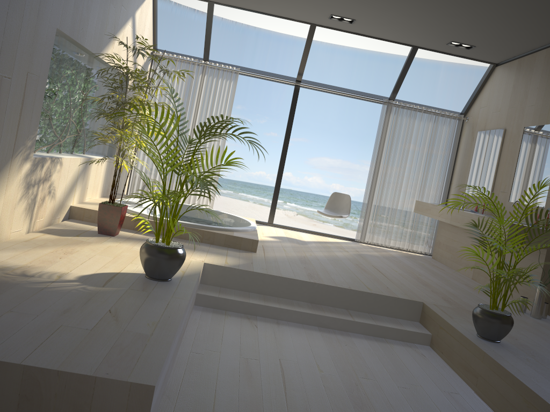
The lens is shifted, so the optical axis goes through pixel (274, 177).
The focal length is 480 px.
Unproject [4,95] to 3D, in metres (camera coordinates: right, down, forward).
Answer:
(-1.68, -0.51, 2.95)

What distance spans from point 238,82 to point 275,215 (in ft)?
16.2

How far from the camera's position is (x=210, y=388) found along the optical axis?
234 centimetres

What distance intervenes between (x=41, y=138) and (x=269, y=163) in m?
13.5

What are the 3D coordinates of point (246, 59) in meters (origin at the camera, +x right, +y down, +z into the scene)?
(-1.01, -4.18, 16.79)

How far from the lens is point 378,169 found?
6.77 meters

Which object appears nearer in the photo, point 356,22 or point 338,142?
point 356,22

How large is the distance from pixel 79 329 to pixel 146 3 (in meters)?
4.69

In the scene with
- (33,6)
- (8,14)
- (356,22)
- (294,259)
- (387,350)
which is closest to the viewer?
(8,14)

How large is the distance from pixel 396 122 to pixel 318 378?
4759mm

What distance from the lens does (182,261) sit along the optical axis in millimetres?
3090

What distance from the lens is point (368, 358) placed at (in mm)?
3169

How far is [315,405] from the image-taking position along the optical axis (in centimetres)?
238

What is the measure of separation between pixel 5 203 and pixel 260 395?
216 cm

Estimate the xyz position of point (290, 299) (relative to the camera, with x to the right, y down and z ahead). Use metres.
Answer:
(0.12, 0.99, 3.86)

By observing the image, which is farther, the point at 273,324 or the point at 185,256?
the point at 273,324

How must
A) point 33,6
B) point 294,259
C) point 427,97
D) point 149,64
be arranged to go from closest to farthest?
point 33,6 < point 294,259 < point 149,64 < point 427,97

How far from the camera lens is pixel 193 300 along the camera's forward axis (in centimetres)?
332

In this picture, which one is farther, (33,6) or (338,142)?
(338,142)

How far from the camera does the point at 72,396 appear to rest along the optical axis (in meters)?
1.72

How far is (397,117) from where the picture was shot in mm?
6792

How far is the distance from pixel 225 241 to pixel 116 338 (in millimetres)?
2552

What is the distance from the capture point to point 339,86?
55.8 feet
